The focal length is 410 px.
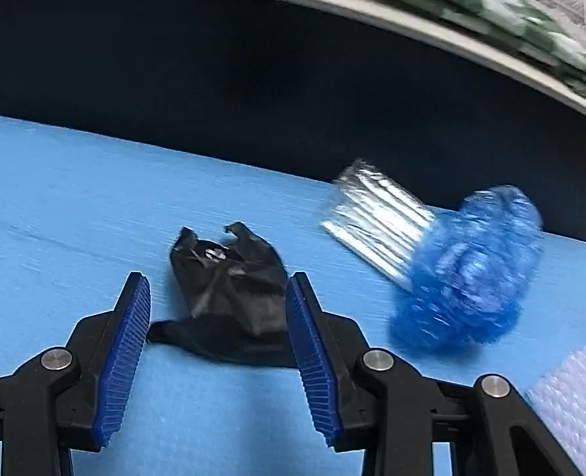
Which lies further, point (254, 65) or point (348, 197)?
point (348, 197)

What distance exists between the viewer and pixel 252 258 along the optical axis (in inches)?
6.05

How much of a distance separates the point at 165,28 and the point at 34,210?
4.21 inches

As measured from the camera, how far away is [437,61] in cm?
17.9

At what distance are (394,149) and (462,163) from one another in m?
0.045

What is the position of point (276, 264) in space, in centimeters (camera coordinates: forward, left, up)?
(15.5, 0.6, -1.0)

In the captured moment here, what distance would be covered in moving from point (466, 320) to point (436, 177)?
0.102m

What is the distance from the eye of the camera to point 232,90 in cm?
19.1

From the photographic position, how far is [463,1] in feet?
0.573

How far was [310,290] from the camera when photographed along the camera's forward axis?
11.2cm

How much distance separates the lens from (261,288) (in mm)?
148

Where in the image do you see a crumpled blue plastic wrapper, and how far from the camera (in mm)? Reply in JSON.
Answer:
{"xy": [468, 271], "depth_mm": 162}

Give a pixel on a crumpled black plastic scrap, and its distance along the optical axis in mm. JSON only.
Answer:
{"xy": [230, 291], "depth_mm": 141}

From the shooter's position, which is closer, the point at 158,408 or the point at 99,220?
the point at 158,408

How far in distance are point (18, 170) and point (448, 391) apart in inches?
8.09

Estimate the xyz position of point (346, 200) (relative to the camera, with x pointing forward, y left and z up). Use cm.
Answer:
(20.6, -2.7, 1.9)

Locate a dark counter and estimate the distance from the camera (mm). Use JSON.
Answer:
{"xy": [219, 47], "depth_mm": 175}

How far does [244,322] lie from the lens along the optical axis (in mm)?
139

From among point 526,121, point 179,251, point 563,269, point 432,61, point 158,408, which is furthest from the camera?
point 563,269

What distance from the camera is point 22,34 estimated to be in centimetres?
16.0
